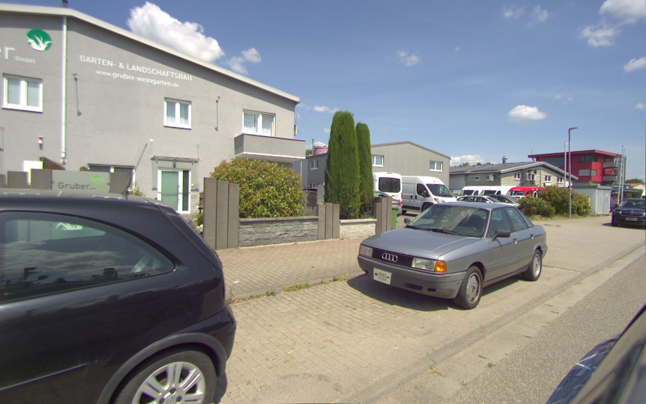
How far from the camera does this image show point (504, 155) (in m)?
54.2

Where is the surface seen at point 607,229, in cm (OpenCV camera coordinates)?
(1405, 148, 1626)

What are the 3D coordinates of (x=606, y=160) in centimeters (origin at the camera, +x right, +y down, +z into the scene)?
(6129, -771, 7106)

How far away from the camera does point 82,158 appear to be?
45.4 ft

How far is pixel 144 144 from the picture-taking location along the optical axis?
49.0ft

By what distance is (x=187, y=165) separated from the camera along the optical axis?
1585 centimetres

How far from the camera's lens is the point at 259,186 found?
8590 mm

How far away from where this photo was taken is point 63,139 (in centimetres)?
1343

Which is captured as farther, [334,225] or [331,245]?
[334,225]

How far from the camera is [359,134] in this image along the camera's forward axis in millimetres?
11559

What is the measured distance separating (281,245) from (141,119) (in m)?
10.7

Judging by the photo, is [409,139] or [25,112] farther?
[409,139]

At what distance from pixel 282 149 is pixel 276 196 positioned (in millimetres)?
8103

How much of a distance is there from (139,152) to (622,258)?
17.4 metres

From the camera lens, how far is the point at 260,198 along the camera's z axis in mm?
8637

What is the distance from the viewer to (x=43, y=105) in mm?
13193

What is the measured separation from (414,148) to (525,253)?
36501 millimetres

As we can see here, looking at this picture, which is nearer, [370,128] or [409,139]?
[370,128]

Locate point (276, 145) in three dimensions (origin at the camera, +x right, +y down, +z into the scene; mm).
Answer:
(-2071, -2470, 16404)

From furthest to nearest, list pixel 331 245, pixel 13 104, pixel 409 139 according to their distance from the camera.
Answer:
pixel 409 139 > pixel 13 104 > pixel 331 245

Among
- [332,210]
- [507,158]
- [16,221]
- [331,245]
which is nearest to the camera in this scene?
[16,221]

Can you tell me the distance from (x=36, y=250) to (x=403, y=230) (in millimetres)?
4484

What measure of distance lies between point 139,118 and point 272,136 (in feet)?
19.4
